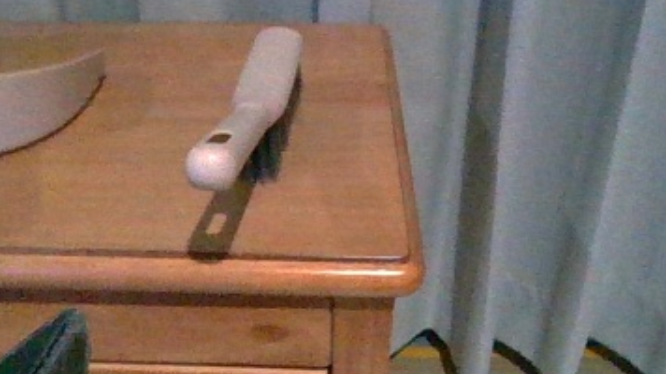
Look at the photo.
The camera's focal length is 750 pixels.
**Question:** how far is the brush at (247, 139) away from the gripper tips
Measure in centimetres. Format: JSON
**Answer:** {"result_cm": 32.8}

